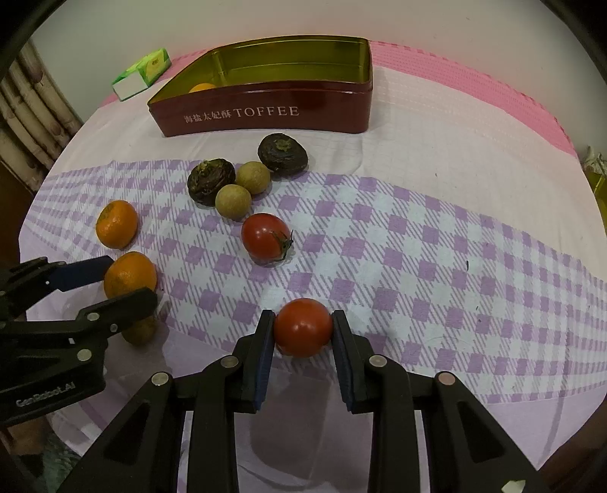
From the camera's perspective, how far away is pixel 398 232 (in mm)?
143

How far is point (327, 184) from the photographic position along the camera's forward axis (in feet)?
0.54

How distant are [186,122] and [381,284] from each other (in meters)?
0.24

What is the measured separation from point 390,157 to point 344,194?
0.193 ft

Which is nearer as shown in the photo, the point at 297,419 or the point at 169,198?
the point at 297,419

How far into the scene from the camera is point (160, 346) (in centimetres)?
13.1

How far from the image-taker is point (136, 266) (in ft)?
0.40

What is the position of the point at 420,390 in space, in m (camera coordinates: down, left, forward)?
(0.046, -0.041, 0.063)

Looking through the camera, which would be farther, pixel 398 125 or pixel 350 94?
pixel 398 125

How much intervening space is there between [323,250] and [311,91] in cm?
12.8

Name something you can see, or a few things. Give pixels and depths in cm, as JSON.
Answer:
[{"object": "small round red tomato", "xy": [303, 327], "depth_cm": 10.0}, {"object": "checked worktop", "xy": [417, 242], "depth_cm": 14.0}]

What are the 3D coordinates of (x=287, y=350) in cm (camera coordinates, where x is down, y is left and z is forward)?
(4.4, 0.7, 10.3)

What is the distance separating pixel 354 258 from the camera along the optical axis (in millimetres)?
139

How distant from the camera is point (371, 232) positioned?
144mm

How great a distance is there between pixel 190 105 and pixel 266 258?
0.18 m

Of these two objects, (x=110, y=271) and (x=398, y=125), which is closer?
(x=110, y=271)

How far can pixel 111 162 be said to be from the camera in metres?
0.21

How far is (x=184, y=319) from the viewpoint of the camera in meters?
0.14
